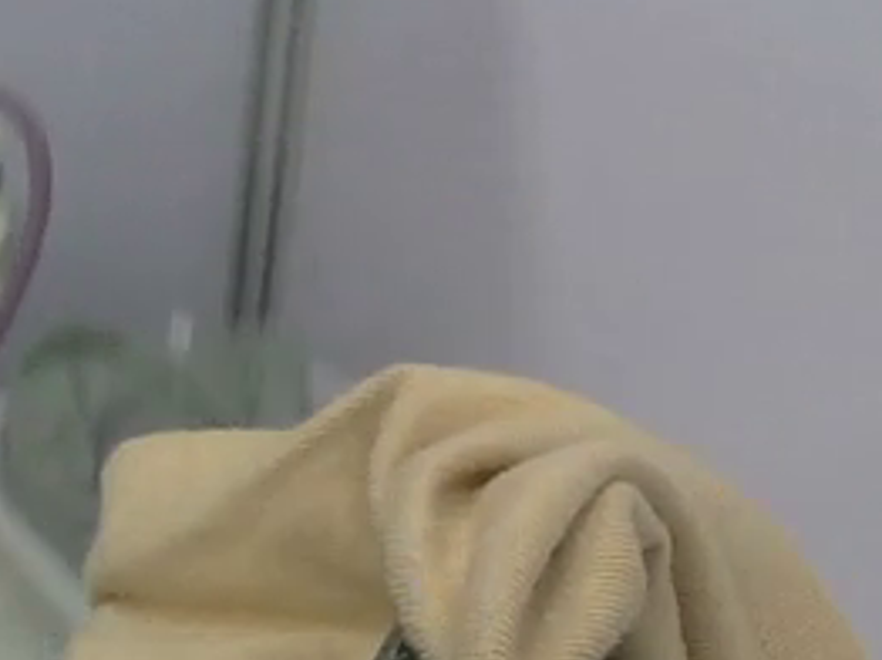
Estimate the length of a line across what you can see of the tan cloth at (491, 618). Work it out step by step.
Real size: about 9.5 cm
Endpoints: (98, 603), (851, 633)
Size in the image = sqrt((851 - 98)^2 + (633 - 603)^2) = 754 px
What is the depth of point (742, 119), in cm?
69.5
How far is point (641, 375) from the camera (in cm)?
79.2
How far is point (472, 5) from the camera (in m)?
0.813
